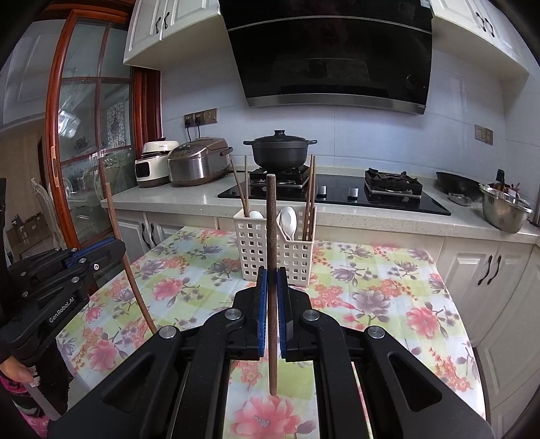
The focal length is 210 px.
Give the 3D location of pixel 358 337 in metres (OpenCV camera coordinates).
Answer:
(0.035, 0.045, 0.069)

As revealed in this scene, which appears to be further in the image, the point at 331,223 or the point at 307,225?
the point at 331,223

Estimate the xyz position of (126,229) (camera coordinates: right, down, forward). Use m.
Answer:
(-0.743, 0.030, 0.881)

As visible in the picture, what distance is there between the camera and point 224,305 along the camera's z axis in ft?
1.195

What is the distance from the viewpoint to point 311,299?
373 millimetres

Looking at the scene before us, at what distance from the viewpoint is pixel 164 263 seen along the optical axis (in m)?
0.496

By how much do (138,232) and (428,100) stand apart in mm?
1623

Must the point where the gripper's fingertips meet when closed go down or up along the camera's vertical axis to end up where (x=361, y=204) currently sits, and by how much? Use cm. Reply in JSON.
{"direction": "up", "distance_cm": 9.1}

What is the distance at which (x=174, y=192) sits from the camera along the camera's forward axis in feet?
2.734

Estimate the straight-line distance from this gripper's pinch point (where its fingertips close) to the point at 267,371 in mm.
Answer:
202

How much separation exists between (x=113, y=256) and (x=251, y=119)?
1103mm

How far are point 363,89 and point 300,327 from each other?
39.59 inches

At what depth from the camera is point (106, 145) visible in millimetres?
1023

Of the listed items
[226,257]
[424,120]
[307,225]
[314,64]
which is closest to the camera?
[307,225]

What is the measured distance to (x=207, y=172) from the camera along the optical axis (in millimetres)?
913

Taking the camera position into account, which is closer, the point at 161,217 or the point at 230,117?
the point at 161,217

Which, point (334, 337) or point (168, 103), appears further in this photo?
point (168, 103)

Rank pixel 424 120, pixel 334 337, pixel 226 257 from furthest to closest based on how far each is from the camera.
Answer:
pixel 424 120 > pixel 226 257 > pixel 334 337

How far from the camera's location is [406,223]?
0.471 m

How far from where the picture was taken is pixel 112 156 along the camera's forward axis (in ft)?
3.854

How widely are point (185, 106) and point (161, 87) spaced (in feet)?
1.006

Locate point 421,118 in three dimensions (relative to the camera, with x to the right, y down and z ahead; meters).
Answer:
(0.783, -0.550, 0.778)

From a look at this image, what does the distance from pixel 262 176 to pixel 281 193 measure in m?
0.138

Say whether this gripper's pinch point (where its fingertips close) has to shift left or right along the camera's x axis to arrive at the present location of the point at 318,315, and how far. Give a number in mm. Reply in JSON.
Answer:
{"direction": "right", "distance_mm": 18}

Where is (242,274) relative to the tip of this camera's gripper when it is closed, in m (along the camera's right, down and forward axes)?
(-0.067, 0.078, 0.327)

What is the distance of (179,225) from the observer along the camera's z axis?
0.742 m

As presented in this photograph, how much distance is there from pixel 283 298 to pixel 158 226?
846 mm
